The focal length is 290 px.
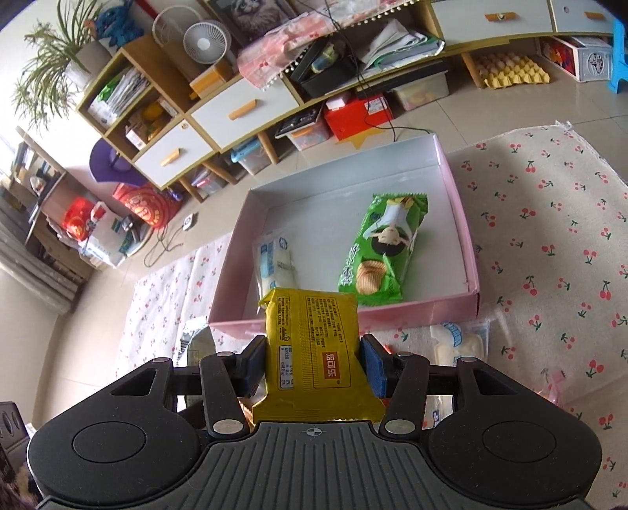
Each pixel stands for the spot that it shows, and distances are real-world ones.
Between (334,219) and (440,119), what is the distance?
744 millimetres

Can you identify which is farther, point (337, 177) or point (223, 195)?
point (223, 195)

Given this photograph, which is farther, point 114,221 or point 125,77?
point 114,221

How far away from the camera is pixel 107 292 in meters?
1.498

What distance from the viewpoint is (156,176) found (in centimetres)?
110.4

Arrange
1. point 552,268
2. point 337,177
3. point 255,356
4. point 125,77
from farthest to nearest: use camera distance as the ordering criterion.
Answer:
point 125,77
point 337,177
point 552,268
point 255,356

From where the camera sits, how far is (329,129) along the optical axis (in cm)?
101.0

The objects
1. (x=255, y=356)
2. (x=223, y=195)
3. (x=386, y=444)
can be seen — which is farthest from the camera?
(x=223, y=195)

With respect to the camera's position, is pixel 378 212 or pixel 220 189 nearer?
pixel 378 212

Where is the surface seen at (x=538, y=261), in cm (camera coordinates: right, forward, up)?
(18.6, 19.3, 0.7)

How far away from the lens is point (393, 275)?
21.7 centimetres

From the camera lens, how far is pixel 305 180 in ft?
1.138

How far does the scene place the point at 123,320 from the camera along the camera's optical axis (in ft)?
3.992

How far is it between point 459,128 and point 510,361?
814 millimetres

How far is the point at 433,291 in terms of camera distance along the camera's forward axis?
0.231 m

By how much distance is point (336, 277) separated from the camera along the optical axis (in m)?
0.288

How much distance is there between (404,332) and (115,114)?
4.048 ft

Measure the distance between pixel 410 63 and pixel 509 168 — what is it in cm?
69.1

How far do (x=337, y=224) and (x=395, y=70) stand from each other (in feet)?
2.422

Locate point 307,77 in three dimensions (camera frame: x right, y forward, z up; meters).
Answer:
(-0.025, 0.786, 0.613)

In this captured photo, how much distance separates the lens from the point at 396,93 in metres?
0.853

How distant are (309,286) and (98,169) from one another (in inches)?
52.13

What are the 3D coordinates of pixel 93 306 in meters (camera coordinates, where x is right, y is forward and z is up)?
(-1.506, 1.559, -0.242)
